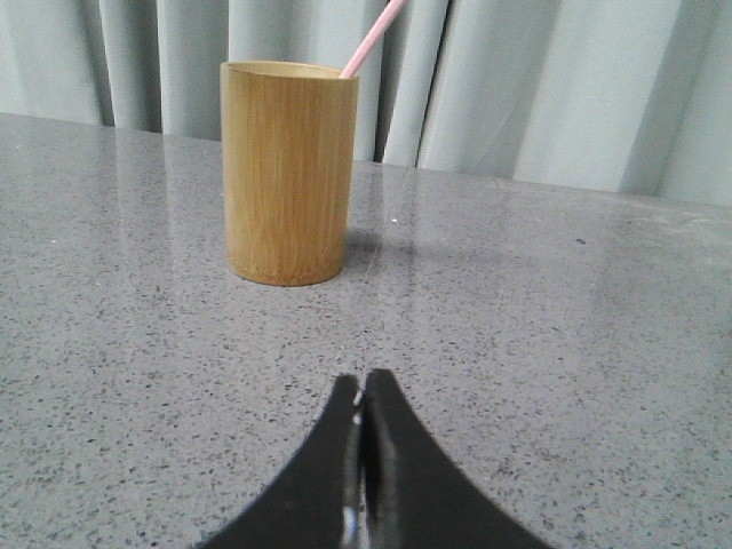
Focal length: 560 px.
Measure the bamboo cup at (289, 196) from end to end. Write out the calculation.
True size ≈ 14.5 cm
Edge pixels: (289, 63), (289, 285)
Size in pixels = 285 - 63 = 222 px
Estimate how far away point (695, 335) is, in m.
0.346
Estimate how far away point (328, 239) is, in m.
0.354
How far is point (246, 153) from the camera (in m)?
0.322
